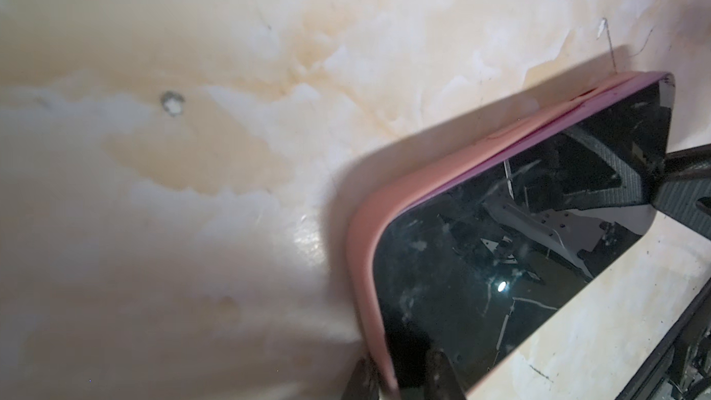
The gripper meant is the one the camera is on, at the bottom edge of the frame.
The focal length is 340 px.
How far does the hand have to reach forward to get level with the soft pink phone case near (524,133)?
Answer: Roughly 3.1 centimeters ahead of the tips.
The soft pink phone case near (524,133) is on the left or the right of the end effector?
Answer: Right, that's it.
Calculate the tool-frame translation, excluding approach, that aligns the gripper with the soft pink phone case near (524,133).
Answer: Shift 3.7 centimeters right and 5.6 centimeters up.
